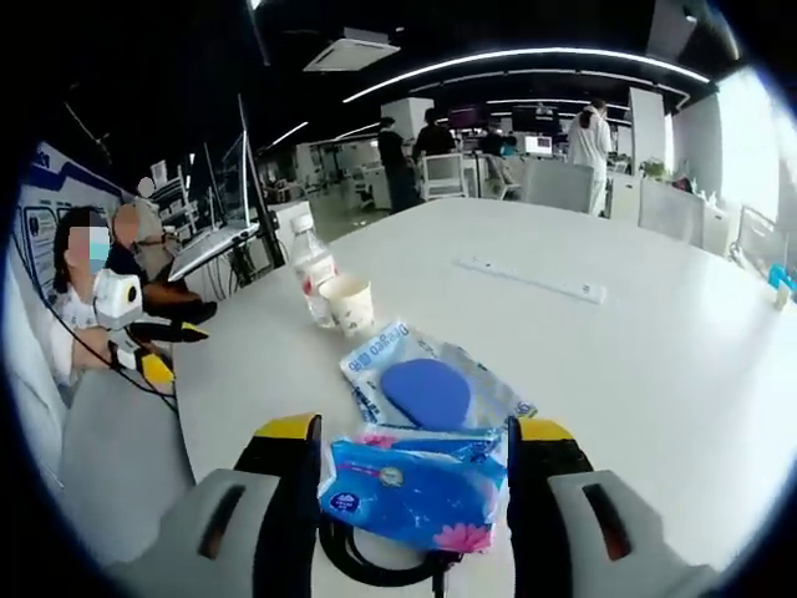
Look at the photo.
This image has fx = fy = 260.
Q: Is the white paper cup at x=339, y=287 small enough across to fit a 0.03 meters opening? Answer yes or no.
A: No
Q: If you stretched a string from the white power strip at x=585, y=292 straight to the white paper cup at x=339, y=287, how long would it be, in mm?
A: 403
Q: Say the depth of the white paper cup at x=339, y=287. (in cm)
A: 36.4
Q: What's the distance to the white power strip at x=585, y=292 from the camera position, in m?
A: 0.377
